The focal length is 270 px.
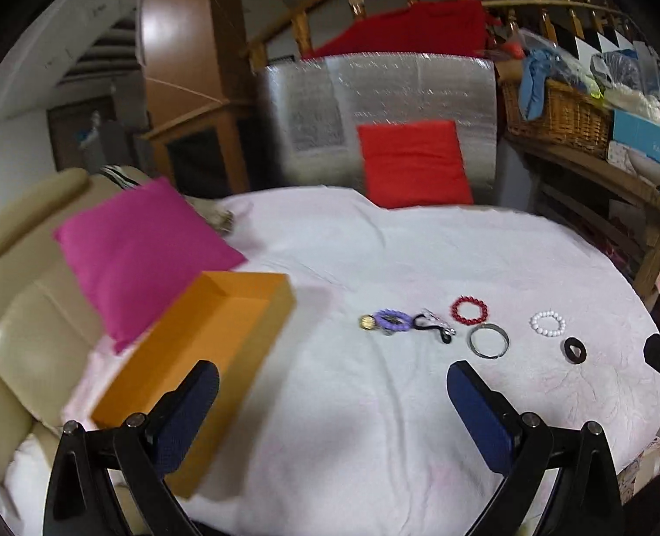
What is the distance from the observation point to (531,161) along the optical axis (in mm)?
921

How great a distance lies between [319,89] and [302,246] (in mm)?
730

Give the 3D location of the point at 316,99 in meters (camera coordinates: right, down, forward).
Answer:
(-0.055, -0.705, 0.959)

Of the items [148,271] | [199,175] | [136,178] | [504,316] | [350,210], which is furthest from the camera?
[199,175]

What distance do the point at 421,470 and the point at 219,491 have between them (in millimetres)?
228

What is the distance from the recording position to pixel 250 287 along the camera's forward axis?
0.477 meters

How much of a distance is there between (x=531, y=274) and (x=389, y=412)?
0.403 m

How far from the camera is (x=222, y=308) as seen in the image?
0.482 m

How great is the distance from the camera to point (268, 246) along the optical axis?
0.732 meters

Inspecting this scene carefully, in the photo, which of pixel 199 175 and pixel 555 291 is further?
pixel 199 175

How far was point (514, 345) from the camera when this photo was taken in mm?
305

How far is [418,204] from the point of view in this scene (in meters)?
0.882

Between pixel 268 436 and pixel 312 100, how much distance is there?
3.739ft

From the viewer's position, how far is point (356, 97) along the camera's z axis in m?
0.935

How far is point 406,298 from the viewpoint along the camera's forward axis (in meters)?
0.434

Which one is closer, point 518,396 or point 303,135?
point 518,396

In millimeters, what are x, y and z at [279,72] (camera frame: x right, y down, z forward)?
(-207, -821, 887)

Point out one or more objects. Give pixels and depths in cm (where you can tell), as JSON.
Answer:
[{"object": "pink cushion", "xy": [144, 253], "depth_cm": 47.4}, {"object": "red bracelet", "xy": [469, 311]}, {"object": "metal bangle", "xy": [488, 340]}, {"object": "orange box", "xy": [203, 326], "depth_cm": 44.5}, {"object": "black cord", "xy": [433, 328]}, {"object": "purple band", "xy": [392, 319]}]
